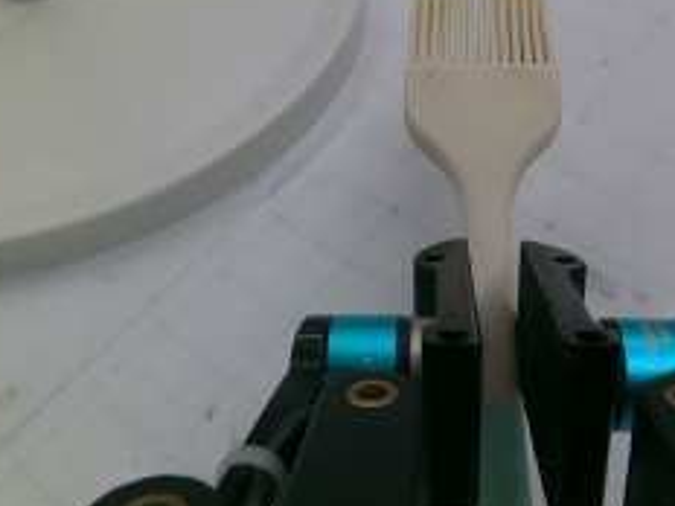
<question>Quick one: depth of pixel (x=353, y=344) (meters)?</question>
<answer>Looks like 0.080 m.</answer>
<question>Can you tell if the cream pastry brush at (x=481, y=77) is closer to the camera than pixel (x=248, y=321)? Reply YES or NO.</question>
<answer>YES</answer>
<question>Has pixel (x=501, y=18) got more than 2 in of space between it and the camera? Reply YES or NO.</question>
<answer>YES</answer>
